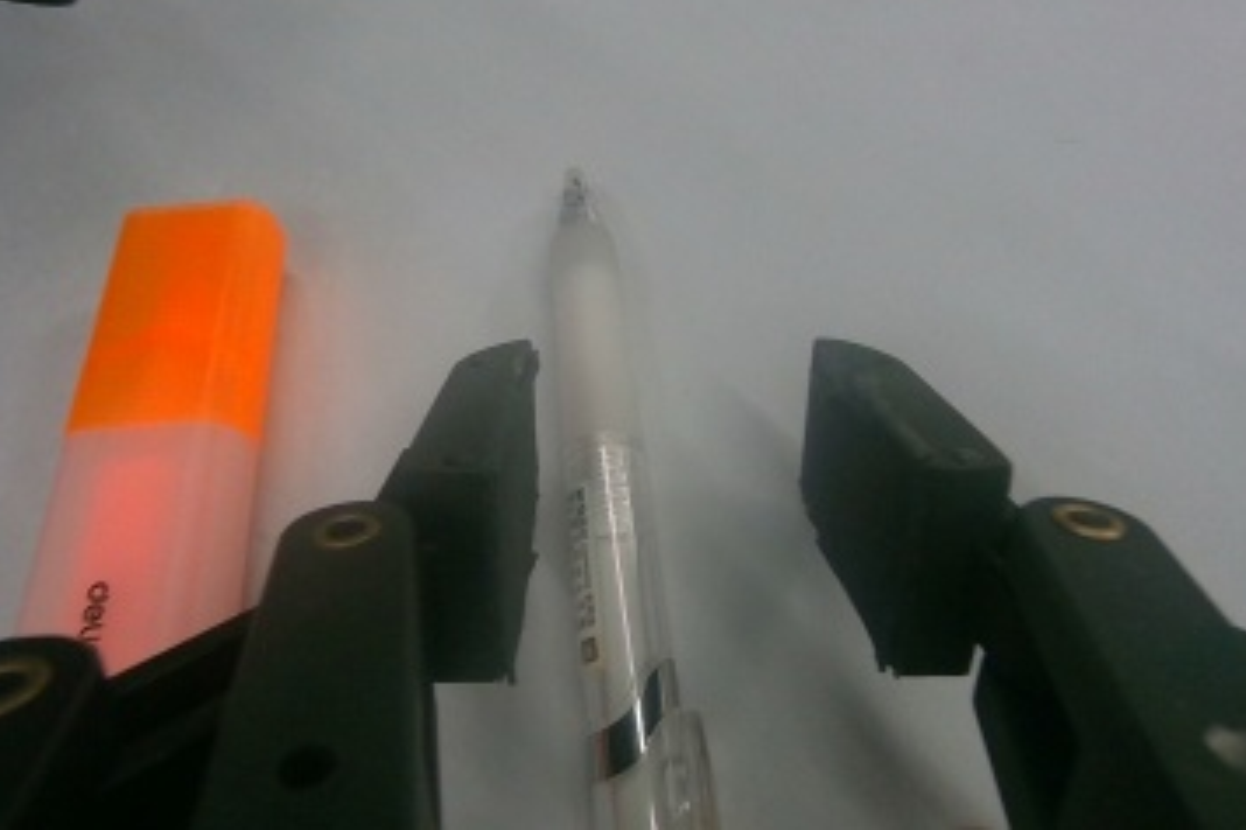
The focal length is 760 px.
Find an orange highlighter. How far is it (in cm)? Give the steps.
Position in the image: (141, 551)
Edges: (70, 410), (257, 455)
Apparent span = √((257 - 70)² + (455 - 410)²) = 192 px
Real span ≈ 2.5 cm
Distance = focal length · real span / apparent span = 760 · 2.5 / 192 = 9.9 cm
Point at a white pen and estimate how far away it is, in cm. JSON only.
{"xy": [652, 772], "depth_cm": 8.7}
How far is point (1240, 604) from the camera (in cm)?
10.2
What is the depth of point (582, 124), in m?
0.148
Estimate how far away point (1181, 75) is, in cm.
15.1
